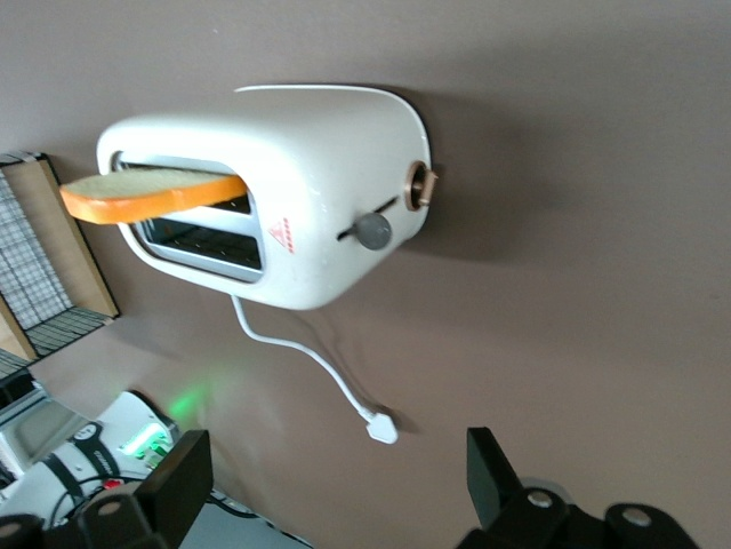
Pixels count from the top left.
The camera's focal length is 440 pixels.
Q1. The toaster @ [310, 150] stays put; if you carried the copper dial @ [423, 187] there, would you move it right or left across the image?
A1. Left.

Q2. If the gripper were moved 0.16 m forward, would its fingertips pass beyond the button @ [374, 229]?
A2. Yes.

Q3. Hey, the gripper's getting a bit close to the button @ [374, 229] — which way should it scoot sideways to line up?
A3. Right.

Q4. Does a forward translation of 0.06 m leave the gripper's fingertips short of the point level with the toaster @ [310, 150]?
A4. Yes.

